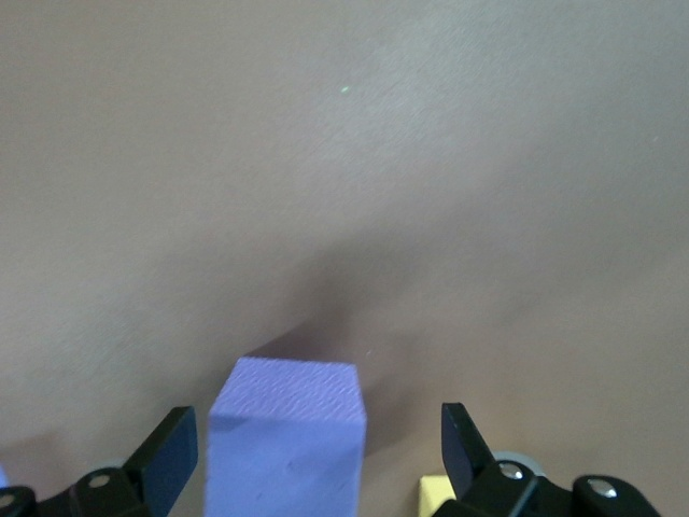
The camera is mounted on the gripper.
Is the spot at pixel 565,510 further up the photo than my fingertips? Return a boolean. False.
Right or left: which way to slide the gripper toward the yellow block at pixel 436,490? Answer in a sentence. The yellow block at pixel 436,490 lies to the gripper's right.
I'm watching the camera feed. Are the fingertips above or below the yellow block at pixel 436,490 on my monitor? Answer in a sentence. In the image, the fingertips are above the yellow block at pixel 436,490.
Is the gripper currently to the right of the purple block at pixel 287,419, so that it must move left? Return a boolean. true
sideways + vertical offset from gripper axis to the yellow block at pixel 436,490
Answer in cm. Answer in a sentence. The sideways and vertical offset from the gripper's axis to the yellow block at pixel 436,490 is 5.9 cm to the right and 6.9 cm down.
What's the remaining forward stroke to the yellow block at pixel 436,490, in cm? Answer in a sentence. For the fingertips to be even with the yellow block at pixel 436,490, the arm must advance 4.9 cm.
